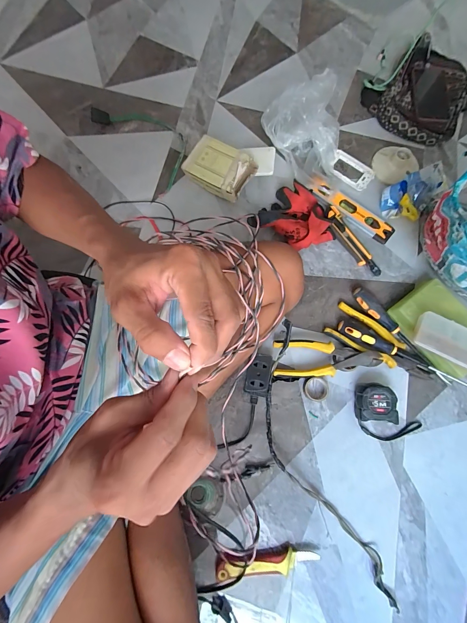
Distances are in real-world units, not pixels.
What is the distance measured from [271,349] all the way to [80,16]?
106.8cm

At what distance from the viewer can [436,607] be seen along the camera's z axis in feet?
1.447

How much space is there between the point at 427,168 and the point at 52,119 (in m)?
0.896

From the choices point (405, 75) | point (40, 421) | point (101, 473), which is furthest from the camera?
point (405, 75)

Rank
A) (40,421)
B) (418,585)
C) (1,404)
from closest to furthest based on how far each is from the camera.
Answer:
(1,404)
(40,421)
(418,585)

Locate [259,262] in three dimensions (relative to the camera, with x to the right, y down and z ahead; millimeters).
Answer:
(42, -79, 448)

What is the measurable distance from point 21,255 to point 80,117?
566 millimetres

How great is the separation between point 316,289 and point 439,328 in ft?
0.741

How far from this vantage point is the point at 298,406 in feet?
1.729

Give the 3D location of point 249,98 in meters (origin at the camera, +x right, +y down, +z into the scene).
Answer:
(0.043, -0.555, 0.726)

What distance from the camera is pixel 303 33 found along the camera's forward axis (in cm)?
80.6

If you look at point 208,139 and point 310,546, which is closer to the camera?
point 310,546

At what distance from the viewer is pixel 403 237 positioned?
0.616 m

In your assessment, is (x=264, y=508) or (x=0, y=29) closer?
(x=264, y=508)

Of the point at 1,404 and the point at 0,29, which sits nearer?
the point at 1,404

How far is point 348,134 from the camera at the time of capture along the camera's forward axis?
705 mm

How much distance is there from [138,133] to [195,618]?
90.5cm

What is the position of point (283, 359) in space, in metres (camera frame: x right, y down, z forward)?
(0.099, 0.094, 0.547)

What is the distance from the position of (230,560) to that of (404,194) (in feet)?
2.472

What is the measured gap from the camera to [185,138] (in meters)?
0.682

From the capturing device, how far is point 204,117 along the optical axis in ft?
2.326

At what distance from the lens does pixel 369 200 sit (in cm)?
63.5

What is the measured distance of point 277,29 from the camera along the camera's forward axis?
0.796 metres
